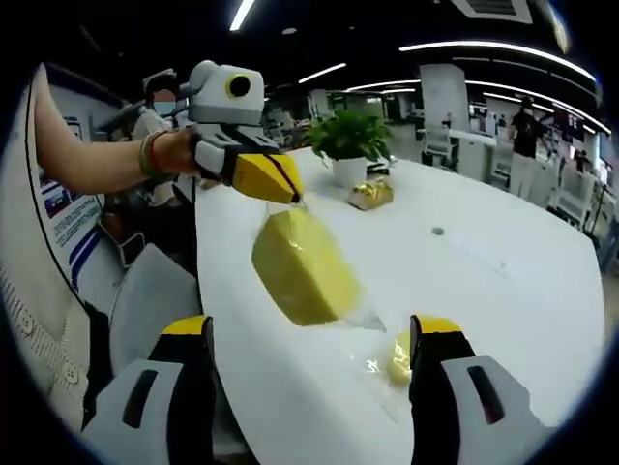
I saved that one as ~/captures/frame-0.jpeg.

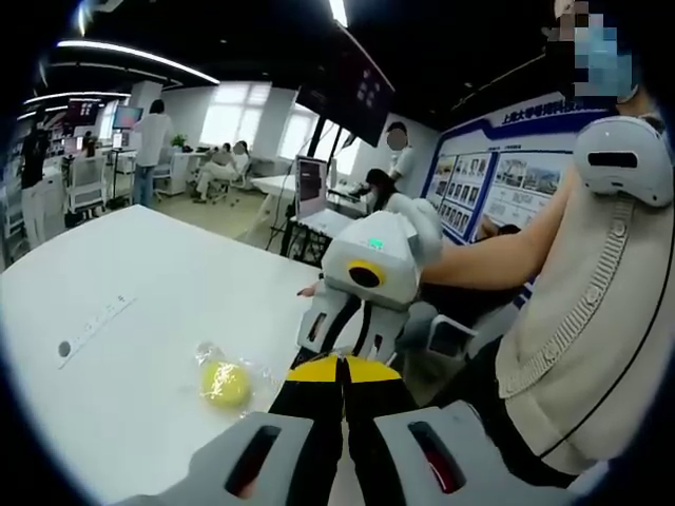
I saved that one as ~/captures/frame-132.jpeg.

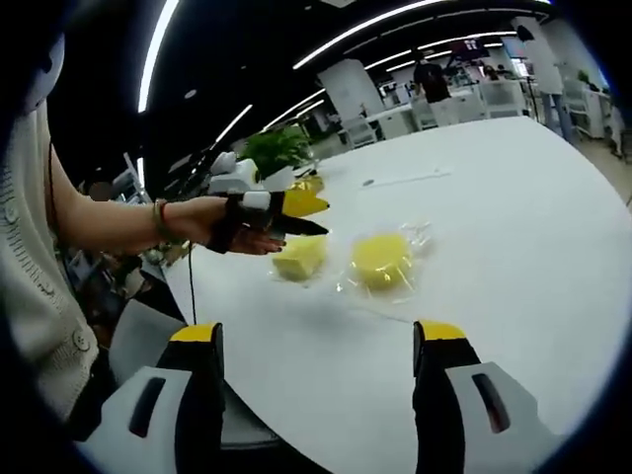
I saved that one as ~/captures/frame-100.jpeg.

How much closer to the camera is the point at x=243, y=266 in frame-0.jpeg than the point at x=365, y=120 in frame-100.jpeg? 97.2 inches
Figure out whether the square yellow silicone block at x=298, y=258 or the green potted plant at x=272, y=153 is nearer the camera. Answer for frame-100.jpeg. The square yellow silicone block
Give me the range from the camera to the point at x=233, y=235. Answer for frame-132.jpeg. 99.1 inches
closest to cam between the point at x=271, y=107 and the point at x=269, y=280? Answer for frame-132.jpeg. The point at x=269, y=280
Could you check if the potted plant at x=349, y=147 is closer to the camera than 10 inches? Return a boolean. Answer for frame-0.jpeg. False
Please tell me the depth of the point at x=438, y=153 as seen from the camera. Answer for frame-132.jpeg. 150.6 inches
